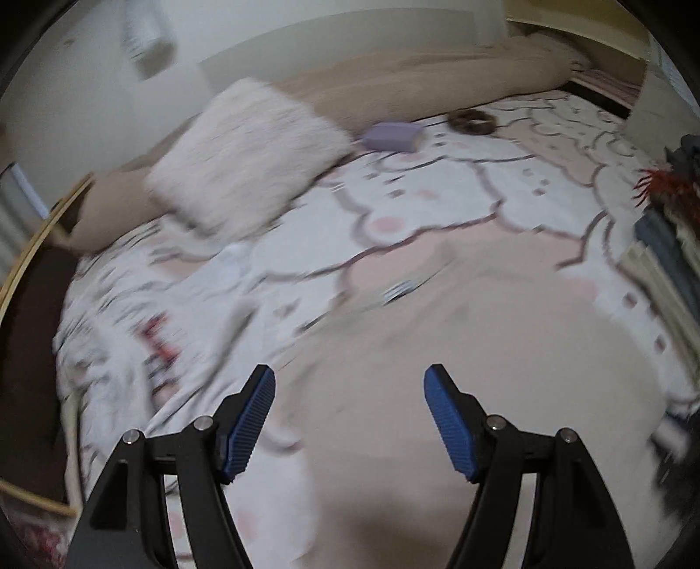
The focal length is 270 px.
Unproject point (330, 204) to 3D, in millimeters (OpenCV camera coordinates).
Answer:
(-31, -180, 488)

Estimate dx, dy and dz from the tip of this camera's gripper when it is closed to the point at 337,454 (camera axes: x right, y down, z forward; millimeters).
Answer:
(-9, 129, 120)

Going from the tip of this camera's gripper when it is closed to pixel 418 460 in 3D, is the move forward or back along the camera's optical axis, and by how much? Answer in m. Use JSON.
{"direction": "forward", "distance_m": 0.094}

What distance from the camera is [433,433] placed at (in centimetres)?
23.6

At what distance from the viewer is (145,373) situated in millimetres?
301

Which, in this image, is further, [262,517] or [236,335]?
[236,335]

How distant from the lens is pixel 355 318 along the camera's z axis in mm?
336

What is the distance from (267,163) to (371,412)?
0.47 m

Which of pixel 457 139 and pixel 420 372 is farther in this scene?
pixel 457 139

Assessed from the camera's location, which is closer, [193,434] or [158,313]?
[193,434]

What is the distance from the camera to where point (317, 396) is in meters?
0.29

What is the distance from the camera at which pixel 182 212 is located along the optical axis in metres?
0.47

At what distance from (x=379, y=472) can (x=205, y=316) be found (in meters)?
0.33

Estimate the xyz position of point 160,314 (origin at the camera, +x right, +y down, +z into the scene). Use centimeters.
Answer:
(-31.8, 2.5, 37.8)

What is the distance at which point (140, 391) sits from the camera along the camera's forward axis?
28.0 cm

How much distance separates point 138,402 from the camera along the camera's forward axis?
0.883ft

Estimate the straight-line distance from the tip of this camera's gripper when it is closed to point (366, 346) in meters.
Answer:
0.18

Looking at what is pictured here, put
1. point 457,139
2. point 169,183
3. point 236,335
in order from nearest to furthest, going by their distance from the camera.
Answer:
point 236,335, point 169,183, point 457,139

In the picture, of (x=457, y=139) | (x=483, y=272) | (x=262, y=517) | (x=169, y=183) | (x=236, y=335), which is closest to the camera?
(x=262, y=517)

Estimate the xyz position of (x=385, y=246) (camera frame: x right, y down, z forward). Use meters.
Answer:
(0.057, -0.079, 0.390)

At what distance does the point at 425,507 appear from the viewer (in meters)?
0.19

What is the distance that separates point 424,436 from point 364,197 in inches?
16.04

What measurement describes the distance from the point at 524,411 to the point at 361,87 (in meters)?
0.80

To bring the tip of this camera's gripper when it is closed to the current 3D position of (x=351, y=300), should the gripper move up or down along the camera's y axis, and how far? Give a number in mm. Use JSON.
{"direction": "up", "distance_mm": 34}

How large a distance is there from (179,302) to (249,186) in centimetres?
25.2

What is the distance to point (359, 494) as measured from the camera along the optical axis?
219 millimetres

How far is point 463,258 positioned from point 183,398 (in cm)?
41.3
